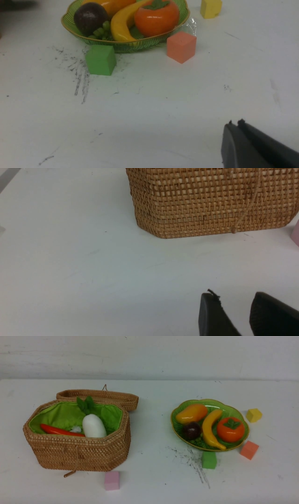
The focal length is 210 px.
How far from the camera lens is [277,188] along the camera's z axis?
0.28 m

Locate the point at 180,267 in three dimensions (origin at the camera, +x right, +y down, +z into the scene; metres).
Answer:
(0.041, 0.017, 0.291)

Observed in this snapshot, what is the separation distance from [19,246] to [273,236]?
410mm

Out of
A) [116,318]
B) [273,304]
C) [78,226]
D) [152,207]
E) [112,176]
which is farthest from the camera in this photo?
[112,176]

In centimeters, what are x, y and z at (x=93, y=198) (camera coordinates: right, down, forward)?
(-12.6, -12.3, 46.1)

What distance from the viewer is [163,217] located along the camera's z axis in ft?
1.00

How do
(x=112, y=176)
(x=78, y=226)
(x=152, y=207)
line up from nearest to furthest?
(x=152, y=207) → (x=78, y=226) → (x=112, y=176)

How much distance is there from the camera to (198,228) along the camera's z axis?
1.045 ft

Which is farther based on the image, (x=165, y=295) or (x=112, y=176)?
(x=112, y=176)

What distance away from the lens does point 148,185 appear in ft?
0.90

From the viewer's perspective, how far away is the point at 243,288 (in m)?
0.26

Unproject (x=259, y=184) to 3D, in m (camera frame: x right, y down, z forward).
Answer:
(0.137, -0.090, 0.270)

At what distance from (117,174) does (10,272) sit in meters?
0.34

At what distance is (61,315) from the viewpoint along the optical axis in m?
0.25

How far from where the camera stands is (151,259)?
307 millimetres

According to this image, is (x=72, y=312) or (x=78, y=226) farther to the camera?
(x=78, y=226)

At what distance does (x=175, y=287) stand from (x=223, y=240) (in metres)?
0.11

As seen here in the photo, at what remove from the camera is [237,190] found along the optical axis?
0.28m

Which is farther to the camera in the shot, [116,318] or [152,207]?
[152,207]

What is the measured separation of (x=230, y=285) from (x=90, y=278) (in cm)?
18.5

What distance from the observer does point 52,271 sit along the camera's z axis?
310 millimetres

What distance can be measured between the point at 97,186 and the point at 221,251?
1.118ft

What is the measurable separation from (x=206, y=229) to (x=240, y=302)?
12.2cm
